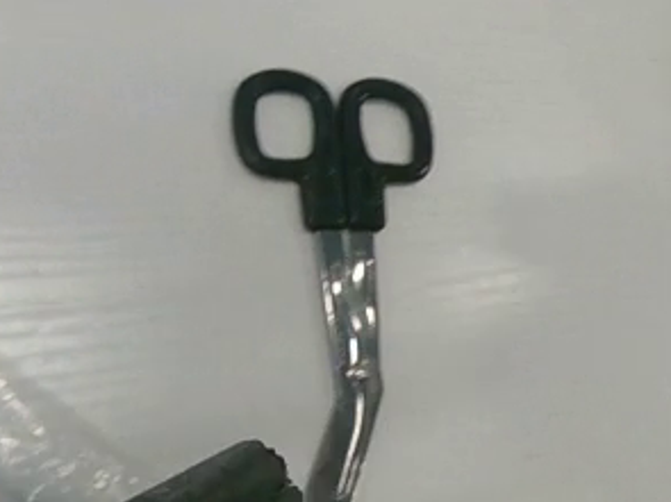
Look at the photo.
<question>The spot at pixel (x=483, y=169) nearer to the lens than the spot at pixel (x=87, y=335)?</question>
<answer>no</answer>
<question>Judging by depth only, is the spot at pixel (x=638, y=151) nearer to the viewer than the spot at pixel (x=230, y=412)?</question>
<answer>no</answer>
<question>In the actual world, the spot at pixel (x=76, y=294) is how far from the spot at pixel (x=544, y=262)? Measure in inches. Answer in a sentence.</question>
<answer>I get 5.8 in.</answer>
<question>Work out how far the spot at pixel (x=540, y=437) is from the camera's viewpoint. Measure in inches. Answer in a sentence.</question>
<answer>The camera is 12.7 in from the spot at pixel (x=540, y=437).</answer>
<question>Let me know whether the spot at pixel (x=76, y=294) is farther from the camera than 5 in.</question>
<answer>yes</answer>
